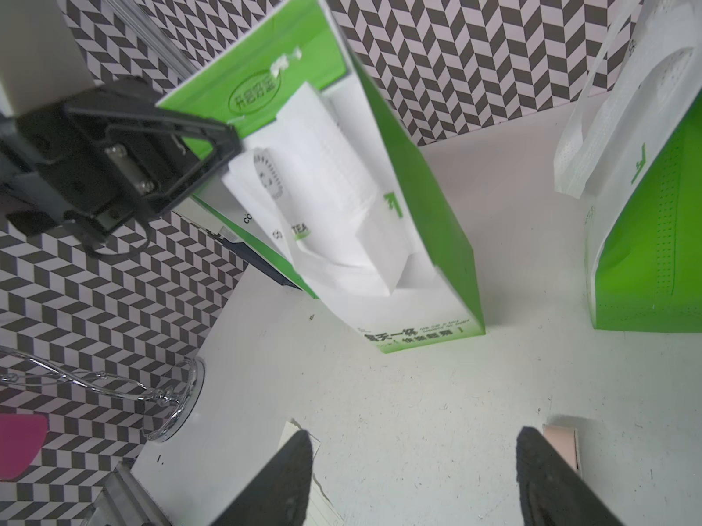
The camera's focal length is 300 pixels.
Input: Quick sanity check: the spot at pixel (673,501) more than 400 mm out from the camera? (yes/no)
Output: No
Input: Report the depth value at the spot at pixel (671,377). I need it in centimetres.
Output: The camera is 19.3 cm from the spot at pixel (671,377).
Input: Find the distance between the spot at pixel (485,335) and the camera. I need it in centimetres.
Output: Roughly 30.3 cm from the viewpoint.
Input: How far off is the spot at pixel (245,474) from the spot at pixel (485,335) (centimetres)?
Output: I'd say 36.8 cm.
